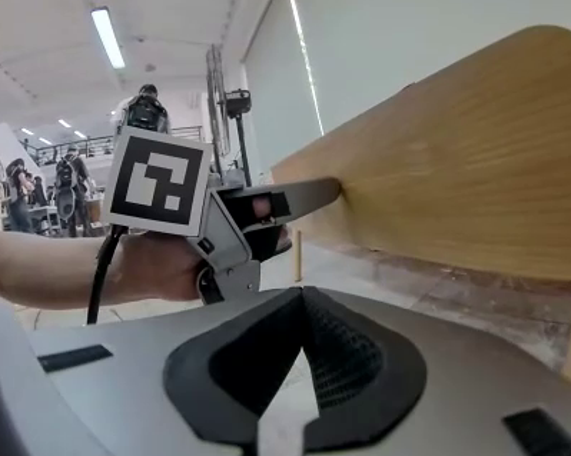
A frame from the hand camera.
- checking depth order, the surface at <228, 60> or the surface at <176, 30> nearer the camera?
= surface at <176, 30>
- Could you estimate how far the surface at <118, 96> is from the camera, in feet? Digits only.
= 9.9
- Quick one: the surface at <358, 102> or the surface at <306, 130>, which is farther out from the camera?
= surface at <306, 130>
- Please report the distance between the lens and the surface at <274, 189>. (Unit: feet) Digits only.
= 0.5
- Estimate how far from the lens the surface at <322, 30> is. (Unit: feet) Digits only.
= 3.9
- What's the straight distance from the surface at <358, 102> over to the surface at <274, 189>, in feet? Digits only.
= 4.3
